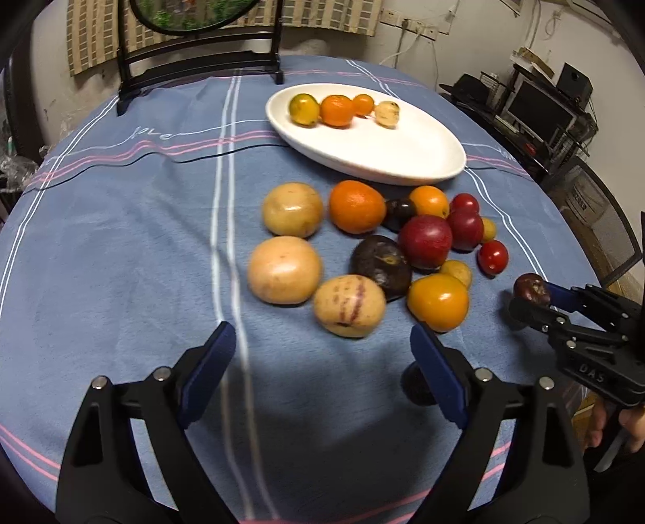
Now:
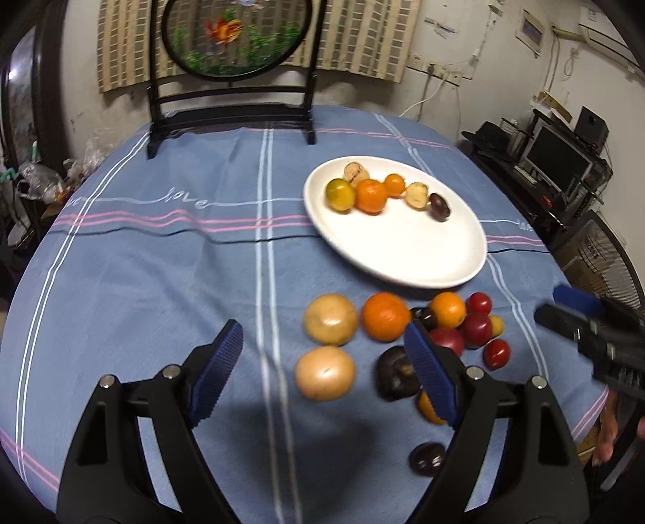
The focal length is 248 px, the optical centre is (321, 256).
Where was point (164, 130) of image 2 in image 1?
[134, 88]
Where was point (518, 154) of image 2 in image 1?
[499, 107]
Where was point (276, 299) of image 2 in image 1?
[235, 200]
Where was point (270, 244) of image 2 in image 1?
[232, 155]
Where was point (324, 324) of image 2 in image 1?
[283, 209]
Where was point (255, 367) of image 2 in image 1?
[204, 264]
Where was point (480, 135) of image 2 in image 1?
[459, 87]
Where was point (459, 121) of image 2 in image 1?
[436, 74]
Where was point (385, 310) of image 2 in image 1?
[354, 194]
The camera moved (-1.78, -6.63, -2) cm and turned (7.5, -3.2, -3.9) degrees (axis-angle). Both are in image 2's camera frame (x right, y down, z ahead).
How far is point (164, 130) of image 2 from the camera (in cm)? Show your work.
In image 1: (134, 88)
Lens distortion: too large to triangulate
Estimated depth ≈ 41.3 cm
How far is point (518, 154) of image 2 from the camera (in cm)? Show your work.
In image 1: (499, 107)
Lens distortion: too large to triangulate
Estimated depth ≈ 112.5 cm
